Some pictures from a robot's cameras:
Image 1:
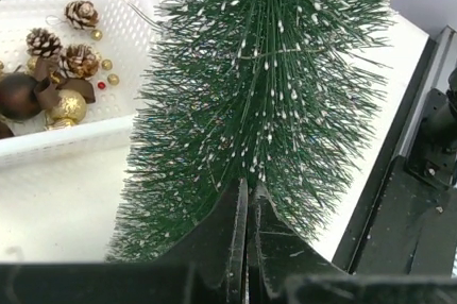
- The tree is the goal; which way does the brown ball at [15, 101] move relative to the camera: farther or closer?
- Closer.
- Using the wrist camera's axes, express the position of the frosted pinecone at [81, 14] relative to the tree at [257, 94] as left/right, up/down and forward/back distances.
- Left 20 cm, then up 13 cm, then forward 34 cm.
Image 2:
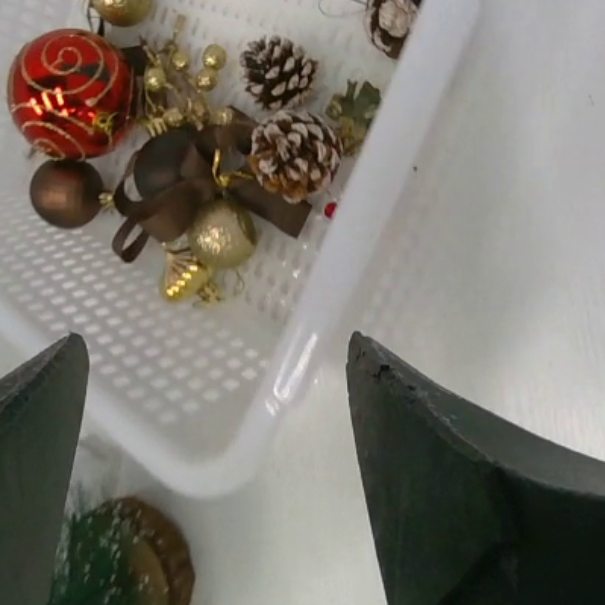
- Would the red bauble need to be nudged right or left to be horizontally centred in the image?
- Right.
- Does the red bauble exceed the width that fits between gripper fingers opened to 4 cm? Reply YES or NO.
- YES.
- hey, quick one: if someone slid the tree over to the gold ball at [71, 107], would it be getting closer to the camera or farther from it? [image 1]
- Farther.
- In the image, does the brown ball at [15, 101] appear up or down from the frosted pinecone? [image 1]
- Down.
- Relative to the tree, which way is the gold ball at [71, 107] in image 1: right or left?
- Left.
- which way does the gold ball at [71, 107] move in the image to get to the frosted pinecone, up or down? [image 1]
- Up.
